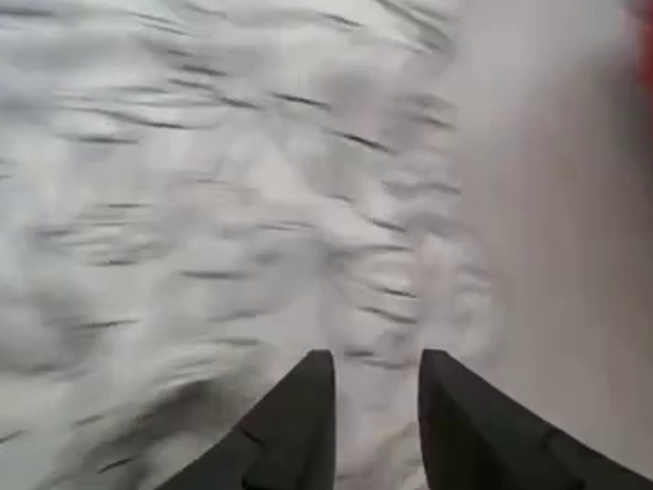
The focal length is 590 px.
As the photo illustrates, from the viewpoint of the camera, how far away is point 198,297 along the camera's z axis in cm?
20.5

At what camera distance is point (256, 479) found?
6.0 cm

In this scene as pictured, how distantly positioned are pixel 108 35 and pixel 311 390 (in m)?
0.201

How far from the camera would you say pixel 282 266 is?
0.702ft

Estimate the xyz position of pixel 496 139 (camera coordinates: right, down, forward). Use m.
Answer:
(0.070, -0.043, 0.248)

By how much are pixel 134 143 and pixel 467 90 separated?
0.138 meters

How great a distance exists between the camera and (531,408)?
209mm

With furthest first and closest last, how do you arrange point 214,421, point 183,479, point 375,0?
point 375,0 > point 214,421 > point 183,479

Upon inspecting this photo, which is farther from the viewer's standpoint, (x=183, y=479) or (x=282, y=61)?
(x=282, y=61)

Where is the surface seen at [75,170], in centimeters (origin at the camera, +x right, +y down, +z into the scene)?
(-9.1, -2.7, 21.5)

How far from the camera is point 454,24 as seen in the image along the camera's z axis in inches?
10.49

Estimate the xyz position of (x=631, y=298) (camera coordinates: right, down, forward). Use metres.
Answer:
(0.119, 0.021, 0.232)

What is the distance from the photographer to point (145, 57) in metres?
0.236

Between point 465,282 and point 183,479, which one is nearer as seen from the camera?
point 183,479

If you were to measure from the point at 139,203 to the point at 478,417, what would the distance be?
0.167m

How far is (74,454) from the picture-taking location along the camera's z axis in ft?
0.590

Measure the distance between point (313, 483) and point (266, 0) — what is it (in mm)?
227

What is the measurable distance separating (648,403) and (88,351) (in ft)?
0.660

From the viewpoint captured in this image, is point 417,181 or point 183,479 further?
point 417,181

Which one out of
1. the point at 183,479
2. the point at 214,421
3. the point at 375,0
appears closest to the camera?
the point at 183,479

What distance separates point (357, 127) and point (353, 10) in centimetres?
5.8

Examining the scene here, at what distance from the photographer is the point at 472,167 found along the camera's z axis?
0.791ft

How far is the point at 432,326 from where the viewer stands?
0.211 metres
